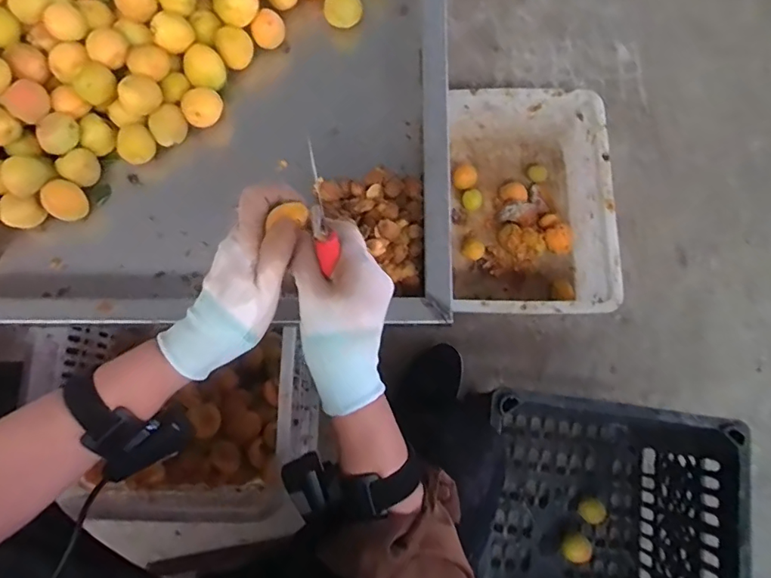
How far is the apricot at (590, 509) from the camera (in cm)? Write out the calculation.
Edge pixels: (577, 511), (607, 511)
True span ≈ 4.6 cm
Span in the image = 607 - 577 = 30 px
Focal length ≈ 510 px
Distance = focal length · true span / span in the image = 510 · 4.6 / 30 = 78.2 cm
